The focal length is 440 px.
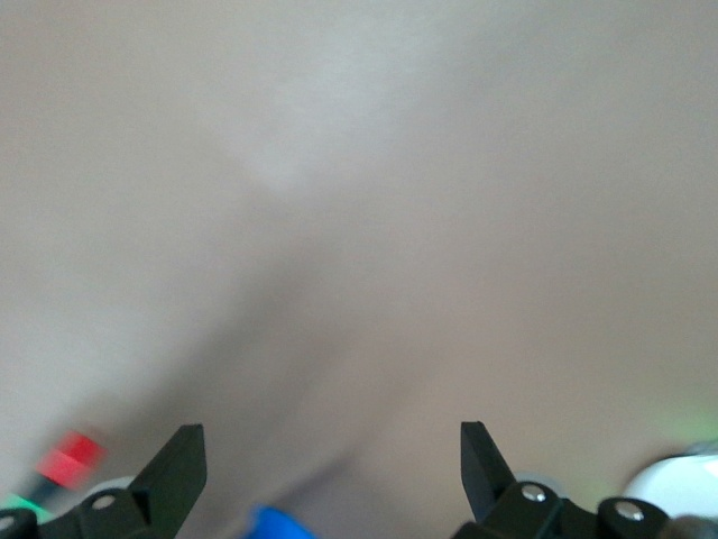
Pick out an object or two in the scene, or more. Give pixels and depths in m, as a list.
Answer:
- red cube (70, 458): 0.479 m

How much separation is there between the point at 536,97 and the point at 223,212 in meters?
0.365

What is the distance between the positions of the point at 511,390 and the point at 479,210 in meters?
0.240

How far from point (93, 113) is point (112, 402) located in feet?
1.036

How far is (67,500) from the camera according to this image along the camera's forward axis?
1.689ft

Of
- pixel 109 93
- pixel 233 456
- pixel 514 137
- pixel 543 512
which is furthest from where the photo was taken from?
pixel 233 456

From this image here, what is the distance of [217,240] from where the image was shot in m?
0.469

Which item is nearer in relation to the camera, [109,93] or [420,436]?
[109,93]

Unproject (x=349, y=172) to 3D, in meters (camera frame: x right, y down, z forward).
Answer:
(-0.013, -0.107, 0.470)

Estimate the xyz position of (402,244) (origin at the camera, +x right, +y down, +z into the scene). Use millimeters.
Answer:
(46, -31, 497)

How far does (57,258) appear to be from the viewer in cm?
45.2

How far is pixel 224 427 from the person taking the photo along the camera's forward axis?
1.713 feet

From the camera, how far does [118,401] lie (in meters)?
0.497

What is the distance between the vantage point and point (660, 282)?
1.817ft

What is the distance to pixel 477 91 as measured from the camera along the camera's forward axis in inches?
18.38

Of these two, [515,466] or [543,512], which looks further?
[515,466]

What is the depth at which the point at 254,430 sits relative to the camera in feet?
1.735

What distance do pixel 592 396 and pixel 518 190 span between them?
1.003 feet
